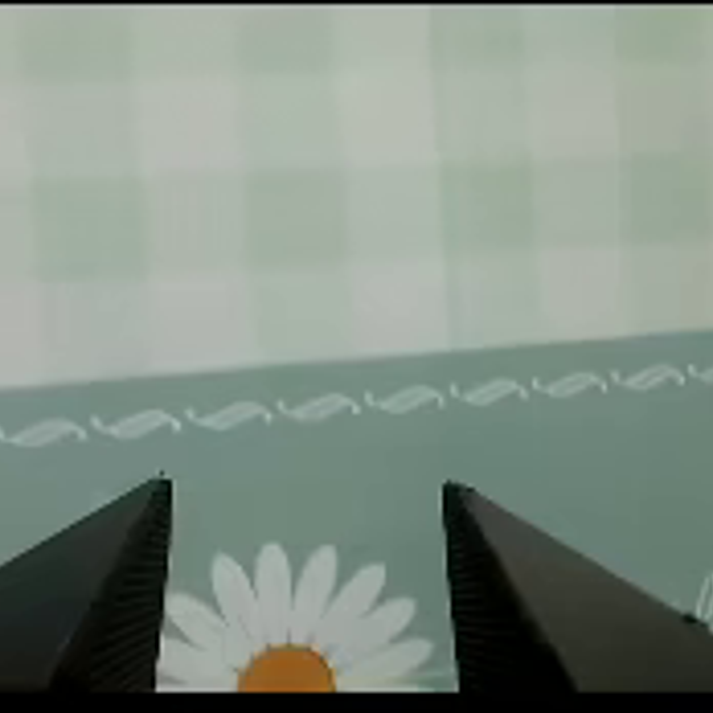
Along the camera's viewing axis, the spot at pixel column 514, row 116 is 39.7 cm out.
Along the camera's viewing axis, the spot at pixel column 153, row 440 is 36.4 cm out.
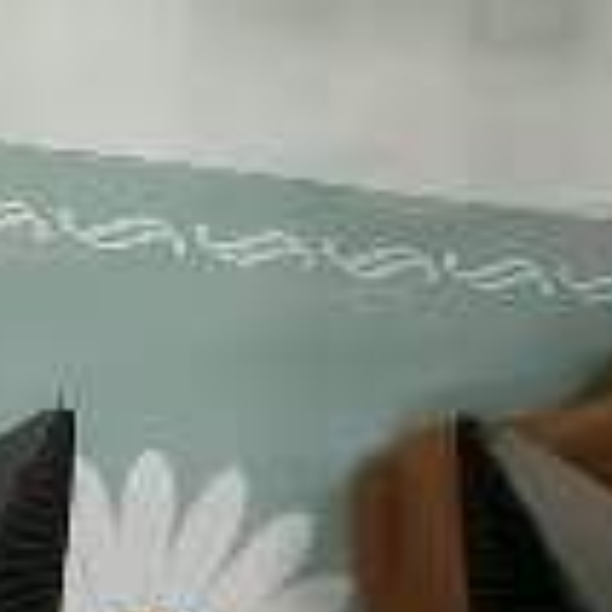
Along the camera's viewing axis, the spot at pixel column 568, row 66 is 38.4 cm out.
Along the camera's viewing axis, the spot at pixel column 389, row 493 is 35.9 cm out.
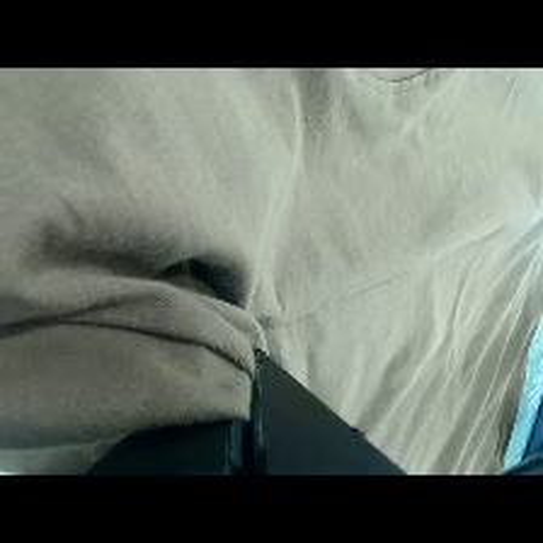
Along the camera's viewing axis, the spot at pixel column 539, row 248 is 47.4 cm out.
Along the camera's viewing axis, the spot at pixel column 517, row 355 is 53.7 cm out.
